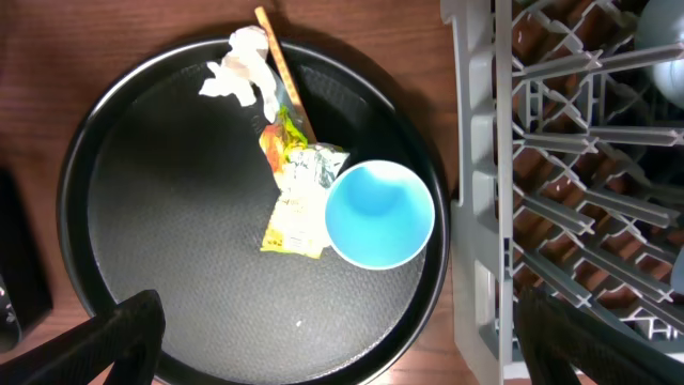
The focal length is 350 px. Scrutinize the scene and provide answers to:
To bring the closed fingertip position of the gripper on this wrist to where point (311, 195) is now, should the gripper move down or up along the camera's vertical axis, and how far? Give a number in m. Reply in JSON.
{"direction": "up", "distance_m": 0.031}

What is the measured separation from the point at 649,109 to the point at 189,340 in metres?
0.467

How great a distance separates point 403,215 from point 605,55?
20.5 centimetres

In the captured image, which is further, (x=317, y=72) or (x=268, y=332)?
(x=268, y=332)

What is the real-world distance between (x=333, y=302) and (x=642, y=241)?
284 millimetres

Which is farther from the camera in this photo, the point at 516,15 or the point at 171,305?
the point at 171,305

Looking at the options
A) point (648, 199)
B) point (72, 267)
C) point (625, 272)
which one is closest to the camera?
point (625, 272)

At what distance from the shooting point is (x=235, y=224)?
1.088 ft

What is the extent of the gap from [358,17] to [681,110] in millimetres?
259

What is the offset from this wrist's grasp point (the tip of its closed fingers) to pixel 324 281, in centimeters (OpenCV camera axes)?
(-1.4, 5.4, 24.4)

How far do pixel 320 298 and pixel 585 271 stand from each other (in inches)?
9.91

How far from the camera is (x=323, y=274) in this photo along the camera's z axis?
13.30 inches

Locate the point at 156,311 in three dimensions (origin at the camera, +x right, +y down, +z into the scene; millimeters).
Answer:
(-47, 31, 90)

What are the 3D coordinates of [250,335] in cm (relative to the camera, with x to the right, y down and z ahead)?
(-9.1, 14.8, 35.5)

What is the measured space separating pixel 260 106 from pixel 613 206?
29.7 cm

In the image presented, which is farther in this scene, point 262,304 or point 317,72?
point 262,304

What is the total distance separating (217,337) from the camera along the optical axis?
1.173 feet

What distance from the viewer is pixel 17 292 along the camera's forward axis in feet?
1.052

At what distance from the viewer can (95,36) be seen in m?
0.306

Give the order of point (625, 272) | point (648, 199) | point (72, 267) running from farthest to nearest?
point (72, 267) → point (648, 199) → point (625, 272)

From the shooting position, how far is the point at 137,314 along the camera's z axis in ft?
0.267

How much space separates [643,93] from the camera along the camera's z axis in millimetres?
267

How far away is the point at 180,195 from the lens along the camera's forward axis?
328mm

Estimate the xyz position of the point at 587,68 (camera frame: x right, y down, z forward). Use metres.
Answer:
(0.150, -0.074, 0.208)

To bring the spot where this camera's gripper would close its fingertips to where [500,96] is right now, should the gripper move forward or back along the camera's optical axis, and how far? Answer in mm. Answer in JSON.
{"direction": "forward", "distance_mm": 110}

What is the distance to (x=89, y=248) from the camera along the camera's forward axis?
0.339 metres

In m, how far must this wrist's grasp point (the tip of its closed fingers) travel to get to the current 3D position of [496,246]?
0.170
